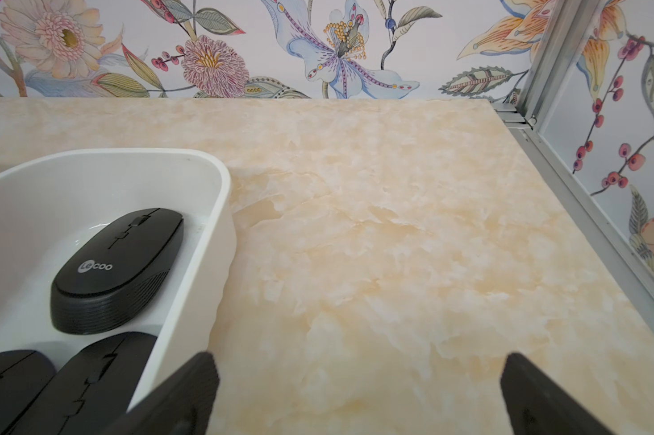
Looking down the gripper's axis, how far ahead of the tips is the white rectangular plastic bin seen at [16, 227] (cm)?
12.0 cm
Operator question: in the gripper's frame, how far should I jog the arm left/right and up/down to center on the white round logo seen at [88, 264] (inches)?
left 7.0 in; down 1.2 in
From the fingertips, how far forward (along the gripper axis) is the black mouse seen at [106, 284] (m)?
0.082 m
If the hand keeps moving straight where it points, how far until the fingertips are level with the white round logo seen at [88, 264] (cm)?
9.3 cm
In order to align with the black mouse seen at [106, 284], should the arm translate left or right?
left
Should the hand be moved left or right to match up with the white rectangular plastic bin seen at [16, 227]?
left
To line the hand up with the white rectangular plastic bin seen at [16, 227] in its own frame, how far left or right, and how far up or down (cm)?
left 24.8 cm; down 2.2 cm
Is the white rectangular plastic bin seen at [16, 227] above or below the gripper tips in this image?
above
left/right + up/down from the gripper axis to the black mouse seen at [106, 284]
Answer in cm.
left 16.0 cm; down 3.8 cm
